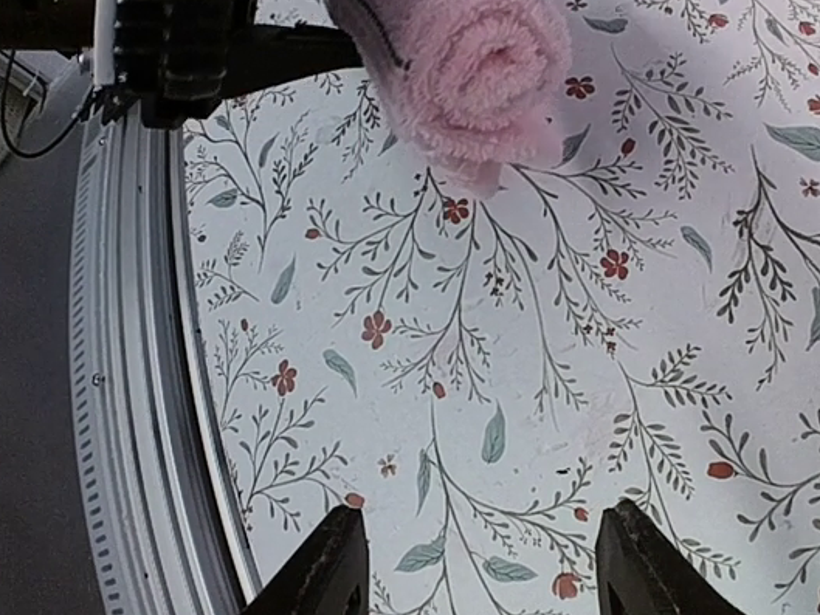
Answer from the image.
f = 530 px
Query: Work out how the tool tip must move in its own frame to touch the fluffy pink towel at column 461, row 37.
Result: Left: 0.005 meters, then up: 0.084 meters, then forward: 0.082 meters.
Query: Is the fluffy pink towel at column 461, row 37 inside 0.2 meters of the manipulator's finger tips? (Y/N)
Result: Y.
